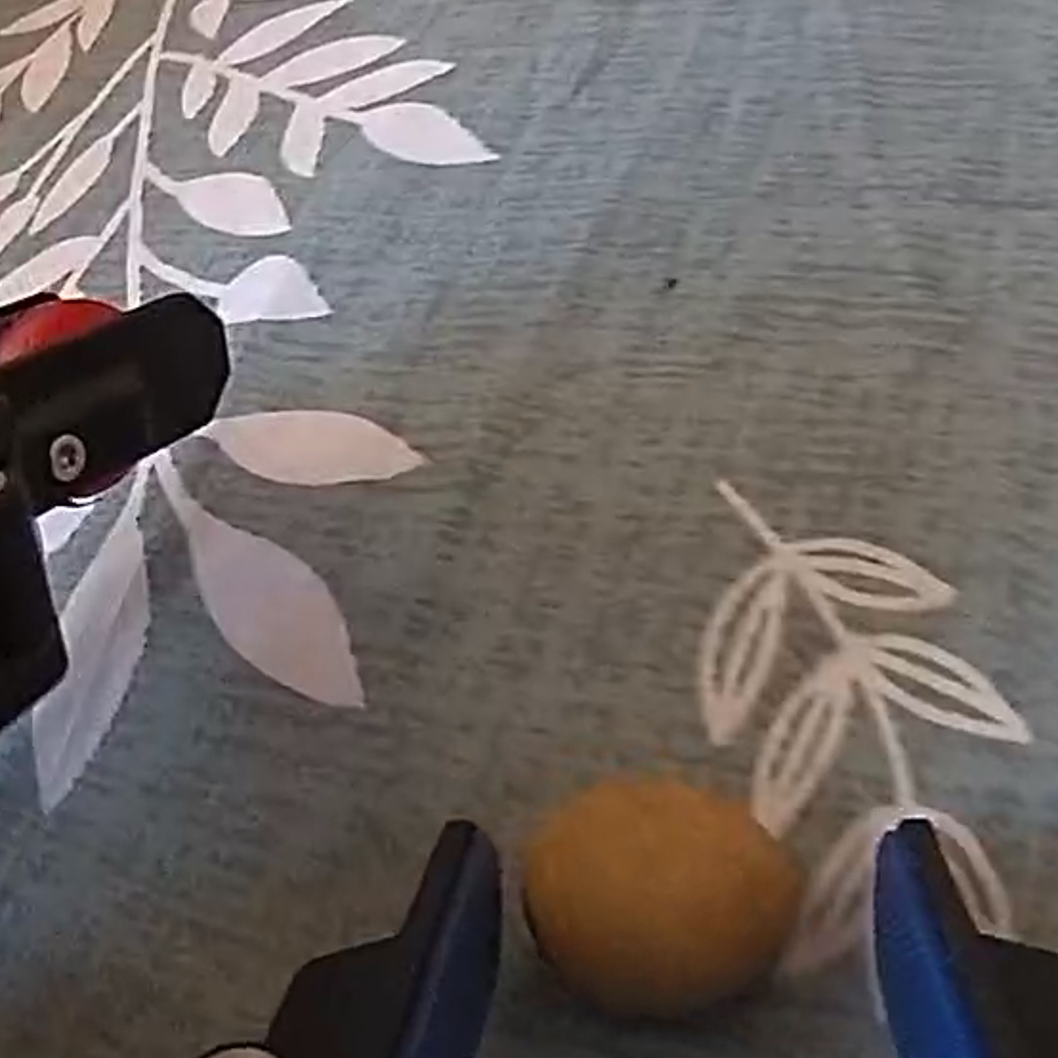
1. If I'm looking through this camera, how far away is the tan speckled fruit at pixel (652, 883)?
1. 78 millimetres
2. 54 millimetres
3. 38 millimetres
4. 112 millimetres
4
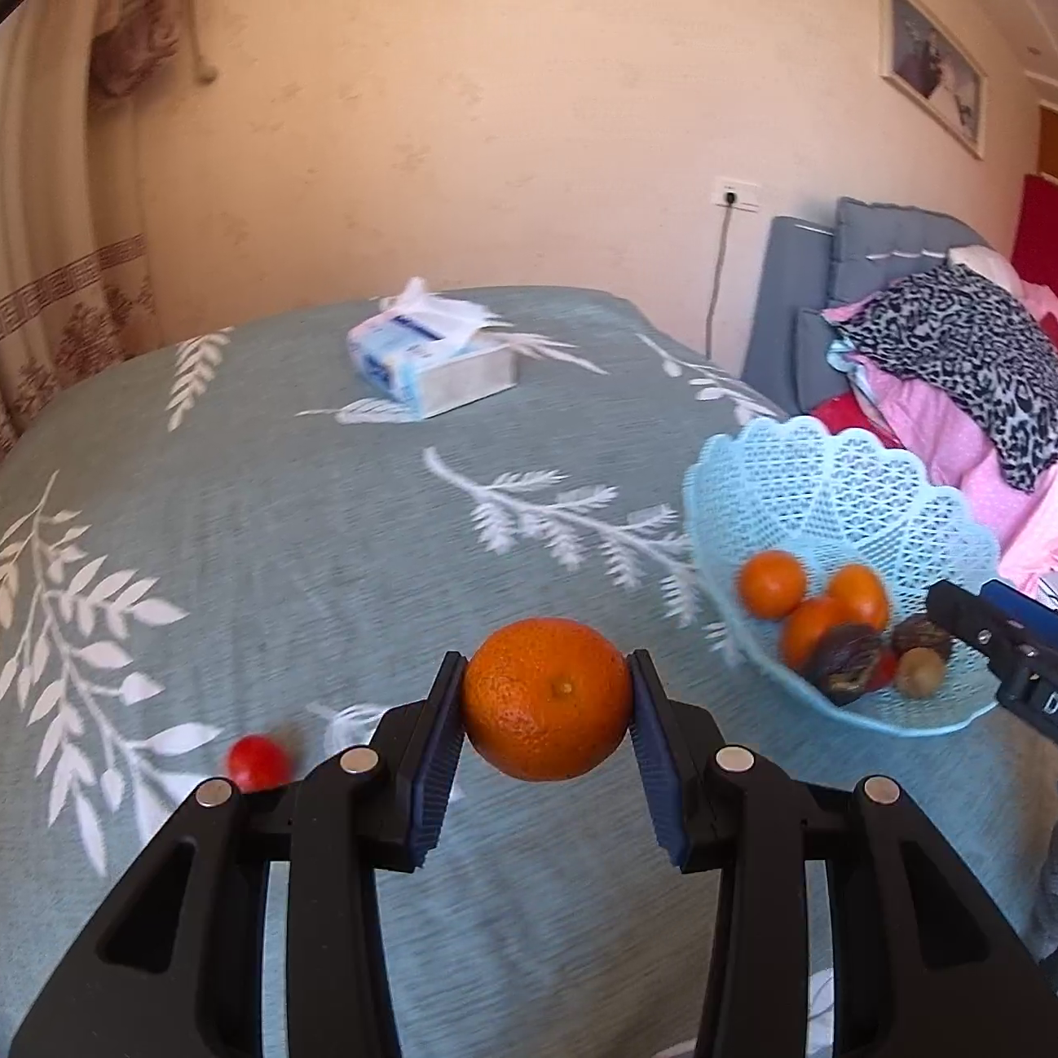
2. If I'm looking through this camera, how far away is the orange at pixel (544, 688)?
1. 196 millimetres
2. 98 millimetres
2
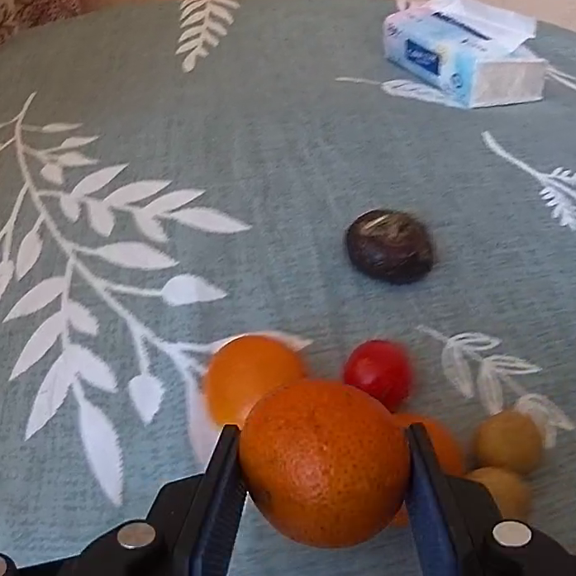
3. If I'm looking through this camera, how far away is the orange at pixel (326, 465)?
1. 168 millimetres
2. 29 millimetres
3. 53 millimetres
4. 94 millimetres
4
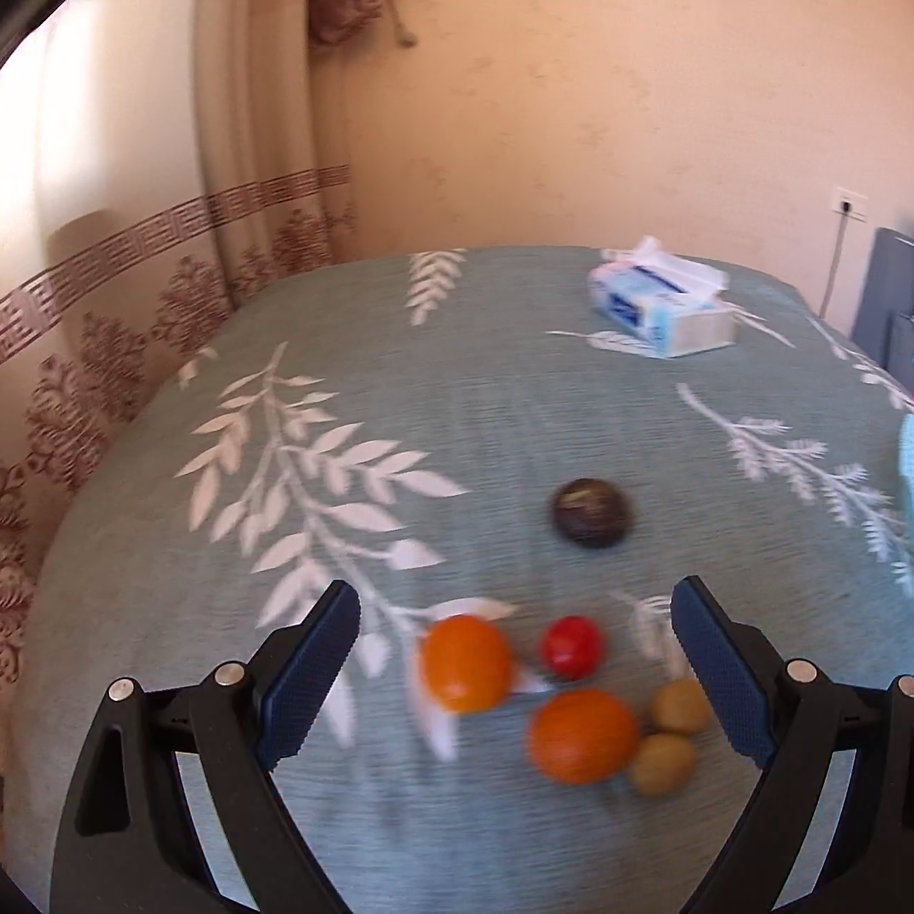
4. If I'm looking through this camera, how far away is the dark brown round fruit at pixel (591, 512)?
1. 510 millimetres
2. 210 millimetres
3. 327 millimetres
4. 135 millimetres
2
